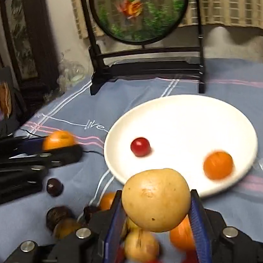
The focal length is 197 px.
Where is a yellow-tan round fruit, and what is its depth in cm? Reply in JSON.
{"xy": [156, 199], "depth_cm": 9.3}
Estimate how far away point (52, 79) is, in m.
1.43
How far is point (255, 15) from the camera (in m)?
0.77
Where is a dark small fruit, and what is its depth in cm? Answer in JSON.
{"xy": [54, 186], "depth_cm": 29.1}
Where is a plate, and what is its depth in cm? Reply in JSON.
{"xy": [192, 116], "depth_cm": 39.2}
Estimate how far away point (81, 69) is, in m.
1.45
